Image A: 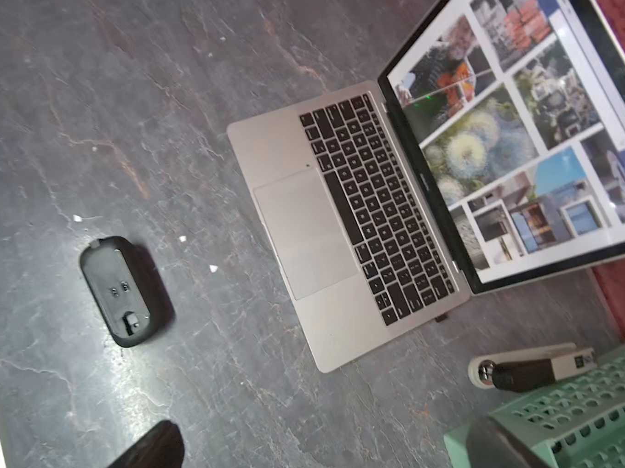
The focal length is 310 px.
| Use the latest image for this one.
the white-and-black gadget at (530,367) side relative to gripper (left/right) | right |
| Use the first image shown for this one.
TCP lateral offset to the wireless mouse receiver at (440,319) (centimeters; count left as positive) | -14.6 |
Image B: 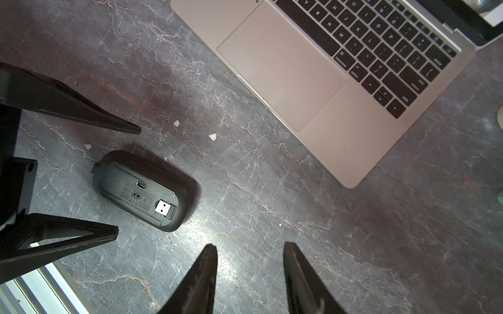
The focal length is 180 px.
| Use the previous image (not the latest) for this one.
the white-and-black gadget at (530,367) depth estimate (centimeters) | 33.7 |
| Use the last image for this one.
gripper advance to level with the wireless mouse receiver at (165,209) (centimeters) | 8.0 |
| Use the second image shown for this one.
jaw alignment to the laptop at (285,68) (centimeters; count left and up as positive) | [-4.2, 7.9] |
